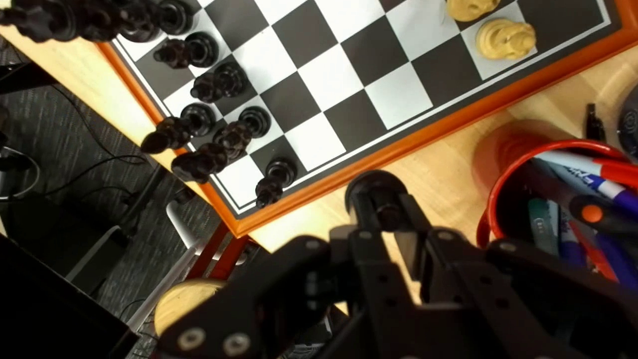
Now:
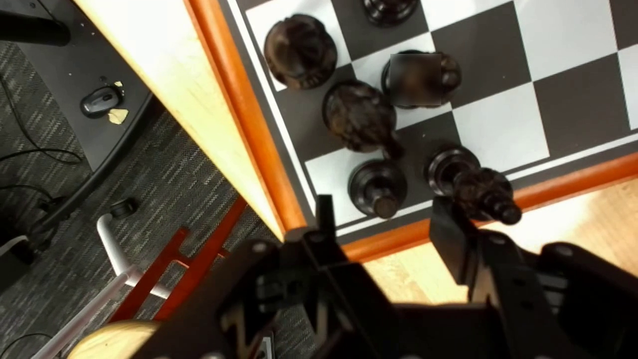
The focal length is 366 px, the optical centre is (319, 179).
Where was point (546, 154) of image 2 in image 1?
[344, 150]
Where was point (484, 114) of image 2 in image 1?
[302, 134]
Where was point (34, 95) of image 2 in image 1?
hidden
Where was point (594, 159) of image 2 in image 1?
[371, 149]
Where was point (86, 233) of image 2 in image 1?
[161, 218]
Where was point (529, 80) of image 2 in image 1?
[320, 111]
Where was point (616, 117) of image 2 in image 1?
[375, 124]
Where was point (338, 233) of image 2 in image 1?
[244, 209]
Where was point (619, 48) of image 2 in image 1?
[363, 86]
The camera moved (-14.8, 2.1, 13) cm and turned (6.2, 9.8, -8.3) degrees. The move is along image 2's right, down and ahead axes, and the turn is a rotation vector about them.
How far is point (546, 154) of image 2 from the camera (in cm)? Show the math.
Same point in image 1: (344, 150)
Lens distortion: small
Without the rotation = (344, 150) rotated by (-6.2, -9.8, 8.3) degrees = (282, 189)
Parallax in x = 282 - 546 = -264 px
Pixels from centre = 282 - 319 = -37 px
Depth = (focal length * move right - pixels from centre * move ahead) / parallax = (366 * (-14.8) - (-37) * 13) / (-264) = (-5416.8 - (-481)) / (-264) = -4935.8 / (-264) = 18.7 cm
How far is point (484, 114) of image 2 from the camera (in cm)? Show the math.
Same point in image 1: (302, 134)
Lens distortion: small
Without the rotation = (302, 134) rotated by (-6.2, -9.8, 8.3) degrees = (243, 167)
Parallax in x = 243 - 484 = -241 px
Pixels from centre = 243 - 319 = -76 px
Depth = (focal length * move right - pixels from centre * move ahead) / parallax = (366 * (-14.8) - (-76) * 13) / (-241) = (-5416.8 - (-988)) / (-241) = -4428.8 / (-241) = 18.4 cm
